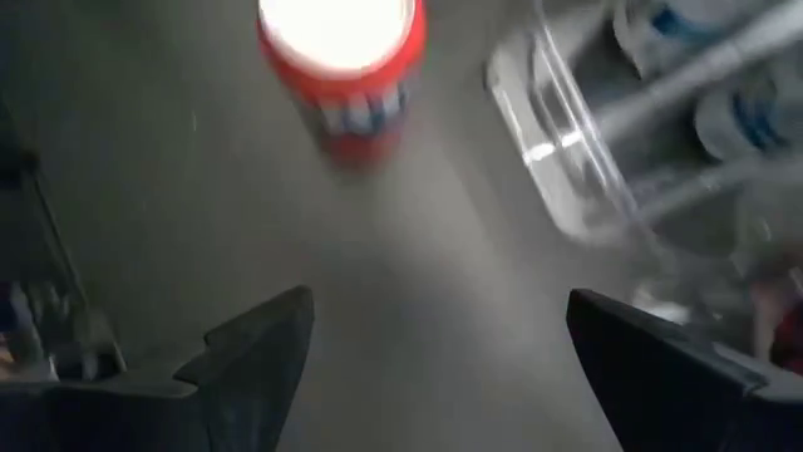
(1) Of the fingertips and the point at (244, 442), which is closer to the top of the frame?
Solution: the fingertips
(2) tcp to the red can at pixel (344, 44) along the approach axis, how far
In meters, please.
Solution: 0.059 m
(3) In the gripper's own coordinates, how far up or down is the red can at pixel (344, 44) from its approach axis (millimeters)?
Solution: 66 mm up
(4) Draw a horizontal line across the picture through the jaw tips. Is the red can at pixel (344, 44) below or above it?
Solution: above
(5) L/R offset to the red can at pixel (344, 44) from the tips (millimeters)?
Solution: 31 mm left
